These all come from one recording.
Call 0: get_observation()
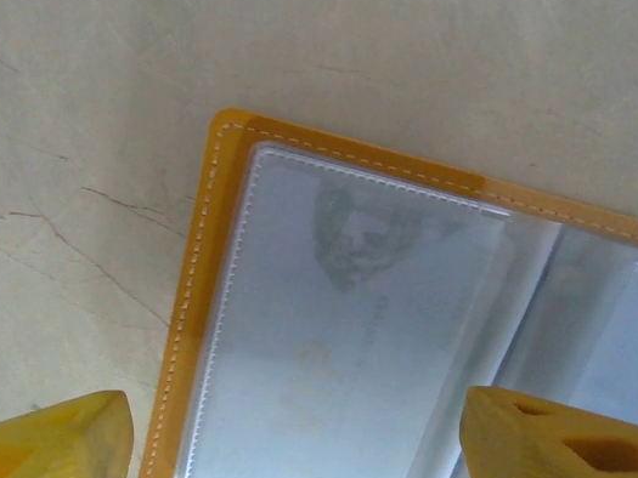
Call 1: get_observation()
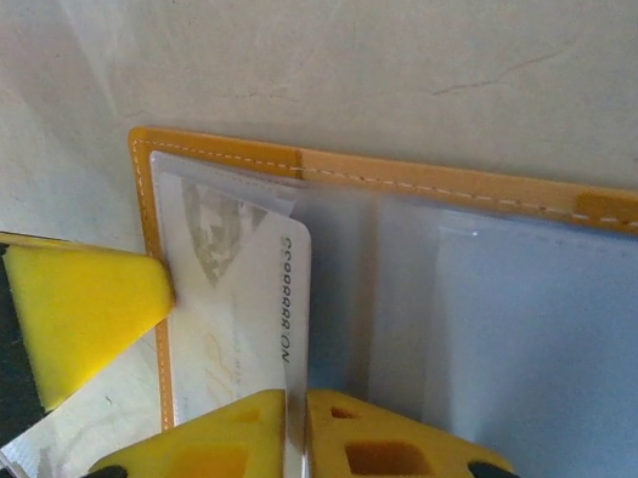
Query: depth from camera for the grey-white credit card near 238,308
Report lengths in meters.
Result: 0.105 meters.
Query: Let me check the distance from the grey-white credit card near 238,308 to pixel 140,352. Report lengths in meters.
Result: 0.074 meters.
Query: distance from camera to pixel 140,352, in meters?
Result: 0.160 meters.
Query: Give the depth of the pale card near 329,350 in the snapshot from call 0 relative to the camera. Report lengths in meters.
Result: 0.110 meters.
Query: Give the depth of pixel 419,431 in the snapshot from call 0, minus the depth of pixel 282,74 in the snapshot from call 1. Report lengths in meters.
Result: 0.024 meters.
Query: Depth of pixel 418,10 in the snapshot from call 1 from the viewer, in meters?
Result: 0.069 meters.
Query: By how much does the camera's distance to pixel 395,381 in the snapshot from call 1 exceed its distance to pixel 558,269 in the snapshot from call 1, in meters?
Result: 0.023 meters.
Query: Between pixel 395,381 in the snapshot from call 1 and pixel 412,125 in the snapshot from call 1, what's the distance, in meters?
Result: 0.047 meters.
